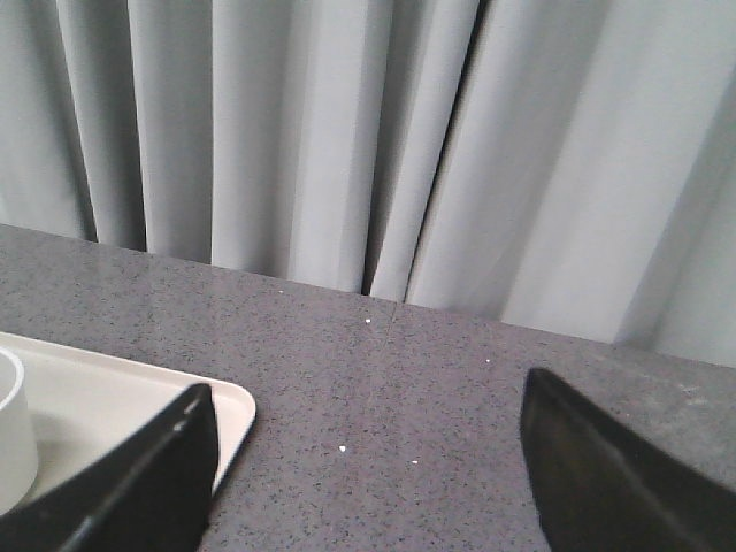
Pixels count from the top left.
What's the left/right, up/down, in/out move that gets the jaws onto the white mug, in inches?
Left 8.9 inches / down 6.7 inches / forward 7.9 inches
